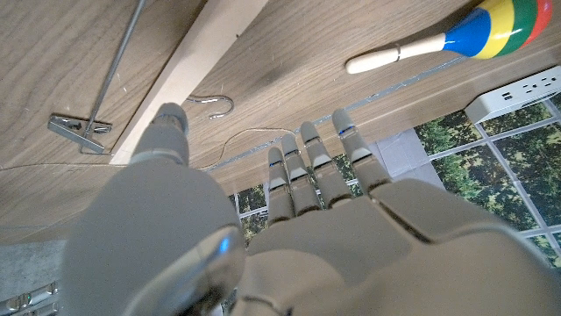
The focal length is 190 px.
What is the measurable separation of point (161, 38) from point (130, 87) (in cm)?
6.9

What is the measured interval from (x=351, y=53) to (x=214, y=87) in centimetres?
17.0

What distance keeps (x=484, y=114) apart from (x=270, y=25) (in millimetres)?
559

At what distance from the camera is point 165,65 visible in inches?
7.44

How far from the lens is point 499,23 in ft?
0.634

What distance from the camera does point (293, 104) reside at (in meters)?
0.301

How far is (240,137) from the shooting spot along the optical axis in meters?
0.354

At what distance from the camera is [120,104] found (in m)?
0.217

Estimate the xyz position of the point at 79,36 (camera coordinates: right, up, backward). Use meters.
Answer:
(-0.150, 0.089, -0.149)

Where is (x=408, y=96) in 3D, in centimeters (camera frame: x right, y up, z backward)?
(25.3, 11.7, -37.2)

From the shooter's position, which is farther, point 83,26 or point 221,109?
point 221,109

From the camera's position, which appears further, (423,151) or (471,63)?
(423,151)

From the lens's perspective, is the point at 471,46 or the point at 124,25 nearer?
the point at 124,25

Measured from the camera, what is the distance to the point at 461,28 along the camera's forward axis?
21.0 centimetres

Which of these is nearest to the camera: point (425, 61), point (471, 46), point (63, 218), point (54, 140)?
point (471, 46)

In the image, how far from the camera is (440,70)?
318 millimetres

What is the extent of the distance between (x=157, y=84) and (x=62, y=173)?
26.8 centimetres

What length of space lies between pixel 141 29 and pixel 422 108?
0.528m

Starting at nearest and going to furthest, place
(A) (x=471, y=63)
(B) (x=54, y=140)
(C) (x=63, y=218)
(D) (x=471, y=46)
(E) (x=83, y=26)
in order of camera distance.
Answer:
(E) (x=83, y=26)
(D) (x=471, y=46)
(B) (x=54, y=140)
(A) (x=471, y=63)
(C) (x=63, y=218)

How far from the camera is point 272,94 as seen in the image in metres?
0.269

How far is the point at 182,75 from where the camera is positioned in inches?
7.20

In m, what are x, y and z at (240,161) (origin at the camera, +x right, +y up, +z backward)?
(-0.083, 0.004, -0.454)

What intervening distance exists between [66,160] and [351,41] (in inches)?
16.29
